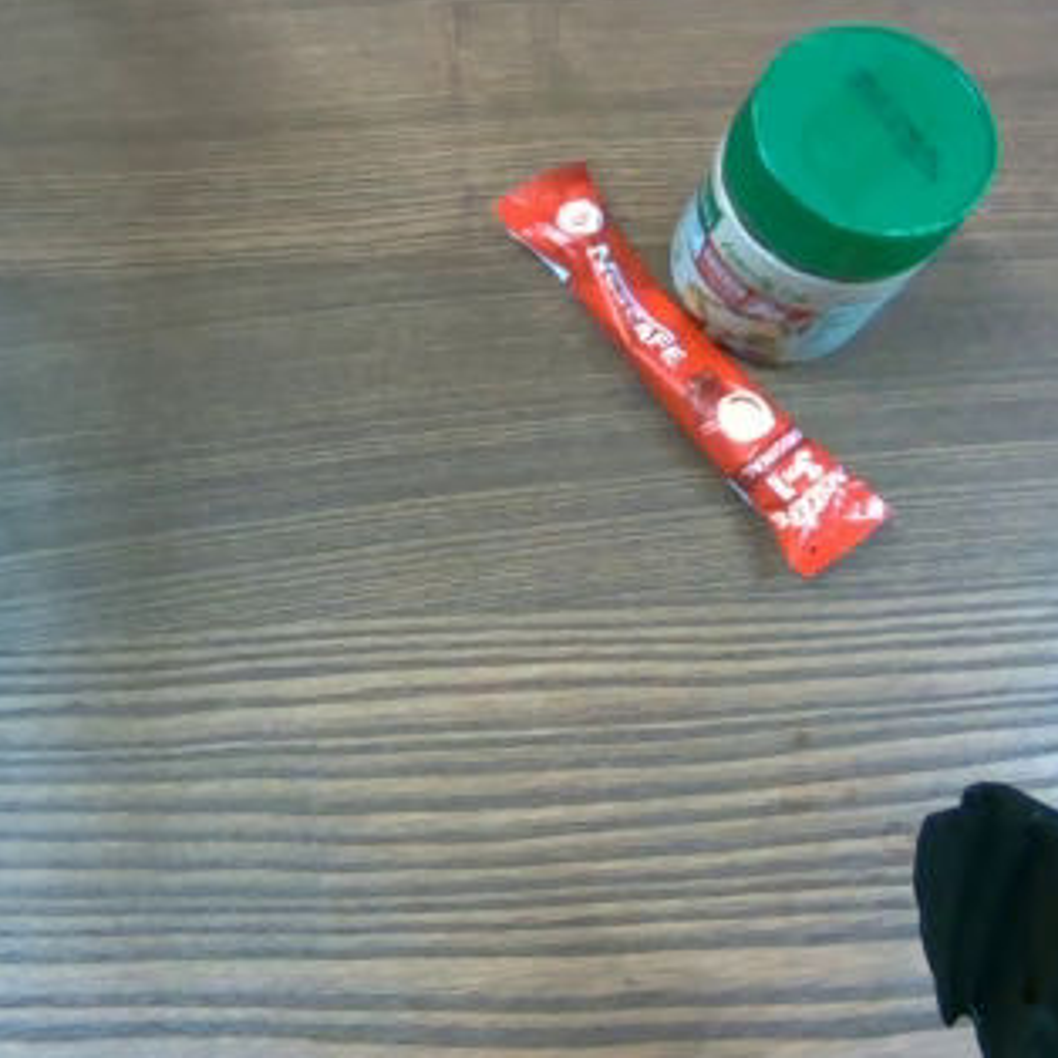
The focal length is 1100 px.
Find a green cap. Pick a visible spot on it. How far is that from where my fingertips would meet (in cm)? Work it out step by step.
Where the fingertips would meet: at (415, 842), depth ≈ 9.5 cm
Green cap: at (864, 146), depth ≈ 28.2 cm
Ahead = object depth - fingertip depth = 28.2 - 9.5 = 18.7 cm
Right of the fingertips ≈ 11.4 cm
Down from the fingertips ≈ -11.4 cm
Total distance = √(ahead² + right² + down²) = √(18.7² + 11.4² + (-11.4)²) = 24.7 cm
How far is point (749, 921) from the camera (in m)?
0.301
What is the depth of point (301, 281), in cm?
35.7
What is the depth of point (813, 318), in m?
0.316
